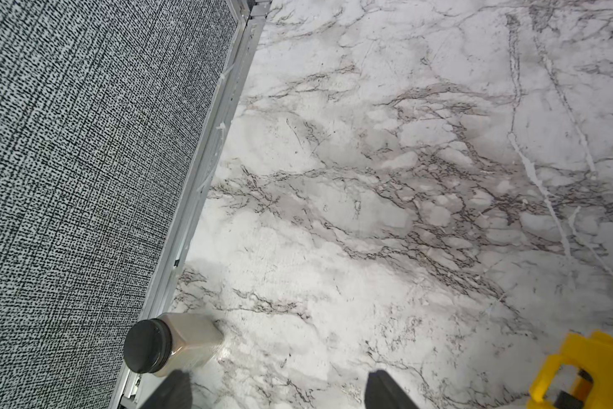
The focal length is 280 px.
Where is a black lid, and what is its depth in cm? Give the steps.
Position in the image: (147, 343)
Endpoints: (124, 346), (171, 346)
Size in the image = 171 - 124 = 47 px
Real size: about 4.2 cm
Depth = focal length * real size / size in the image = 280 * 4.2 / 47 = 25.0 cm
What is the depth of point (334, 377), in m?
0.284
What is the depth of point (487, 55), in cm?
32.6
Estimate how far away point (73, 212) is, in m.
0.314
